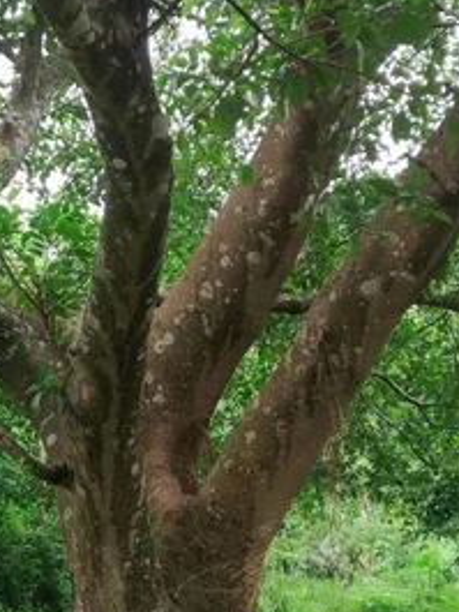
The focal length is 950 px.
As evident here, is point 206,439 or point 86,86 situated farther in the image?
point 206,439

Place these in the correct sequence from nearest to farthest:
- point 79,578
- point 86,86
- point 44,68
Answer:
point 86,86 → point 79,578 → point 44,68

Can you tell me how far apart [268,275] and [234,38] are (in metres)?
1.65

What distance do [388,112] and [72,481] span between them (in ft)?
6.95

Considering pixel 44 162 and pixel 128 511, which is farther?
pixel 44 162

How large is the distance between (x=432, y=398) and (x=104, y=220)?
537cm

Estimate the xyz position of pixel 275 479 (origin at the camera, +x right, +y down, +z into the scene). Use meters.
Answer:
(0.23, 0.86, 4.67)

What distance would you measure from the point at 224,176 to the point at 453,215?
9.99 ft

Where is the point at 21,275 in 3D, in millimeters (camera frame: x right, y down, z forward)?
(-843, -117, 3863)

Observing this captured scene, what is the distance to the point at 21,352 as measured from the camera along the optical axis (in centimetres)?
486

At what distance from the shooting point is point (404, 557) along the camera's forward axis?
19108 mm

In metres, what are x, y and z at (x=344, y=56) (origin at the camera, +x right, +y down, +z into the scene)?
(0.39, -0.83, 3.33)

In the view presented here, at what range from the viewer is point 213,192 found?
25.5 feet

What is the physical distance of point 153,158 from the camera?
324 cm

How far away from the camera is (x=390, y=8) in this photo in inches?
118

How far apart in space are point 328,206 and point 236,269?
4.40 feet

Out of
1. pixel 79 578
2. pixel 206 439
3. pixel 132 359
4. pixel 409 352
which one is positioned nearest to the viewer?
pixel 132 359

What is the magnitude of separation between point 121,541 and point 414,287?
1810 millimetres

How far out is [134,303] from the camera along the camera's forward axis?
3602mm

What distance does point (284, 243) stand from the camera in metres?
4.88

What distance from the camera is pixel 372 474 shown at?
30.2 feet

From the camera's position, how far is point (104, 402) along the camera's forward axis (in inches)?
151
